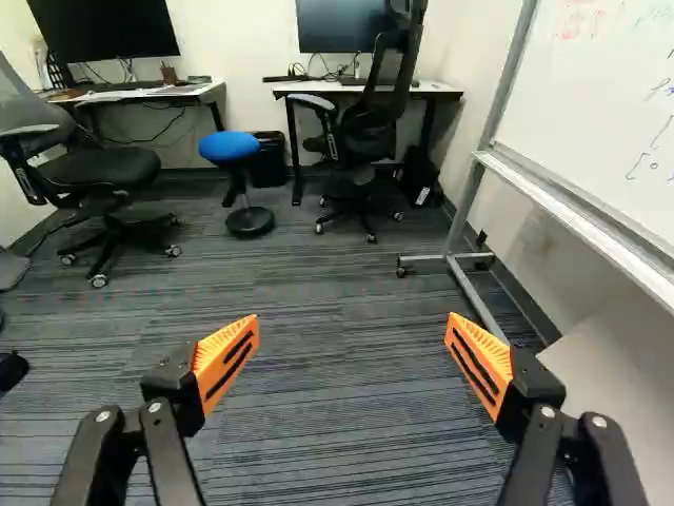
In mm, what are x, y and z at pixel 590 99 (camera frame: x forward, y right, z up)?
(605, 609, 411)

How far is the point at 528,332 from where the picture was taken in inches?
45.13

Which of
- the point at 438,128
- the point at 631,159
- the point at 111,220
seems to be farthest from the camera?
the point at 438,128

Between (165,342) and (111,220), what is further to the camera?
(111,220)

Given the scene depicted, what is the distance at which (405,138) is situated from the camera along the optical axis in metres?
2.23

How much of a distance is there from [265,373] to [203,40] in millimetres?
2222

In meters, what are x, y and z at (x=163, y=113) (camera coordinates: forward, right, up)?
(1.998, -1.472, 1.220)

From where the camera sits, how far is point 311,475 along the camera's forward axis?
77.0cm

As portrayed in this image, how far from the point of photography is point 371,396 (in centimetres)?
94.4

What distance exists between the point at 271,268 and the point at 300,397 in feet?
2.50

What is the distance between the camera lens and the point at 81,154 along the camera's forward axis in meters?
1.25

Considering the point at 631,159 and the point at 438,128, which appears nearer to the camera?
the point at 631,159

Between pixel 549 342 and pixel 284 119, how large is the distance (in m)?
2.32

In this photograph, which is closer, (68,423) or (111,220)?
(68,423)

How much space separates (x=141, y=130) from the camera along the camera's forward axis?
2.06 m

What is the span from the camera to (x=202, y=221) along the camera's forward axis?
1.83 m

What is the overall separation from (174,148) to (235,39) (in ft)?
3.36

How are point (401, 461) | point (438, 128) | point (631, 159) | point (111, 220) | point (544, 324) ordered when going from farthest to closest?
point (438, 128) > point (111, 220) > point (544, 324) > point (401, 461) > point (631, 159)

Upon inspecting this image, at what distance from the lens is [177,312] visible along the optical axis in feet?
4.01

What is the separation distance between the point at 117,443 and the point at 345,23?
221.5cm

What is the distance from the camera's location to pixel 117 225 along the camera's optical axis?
1504 millimetres

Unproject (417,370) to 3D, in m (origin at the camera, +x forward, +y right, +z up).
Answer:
(1.021, 0.291, -0.432)

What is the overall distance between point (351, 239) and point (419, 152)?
3.558 ft
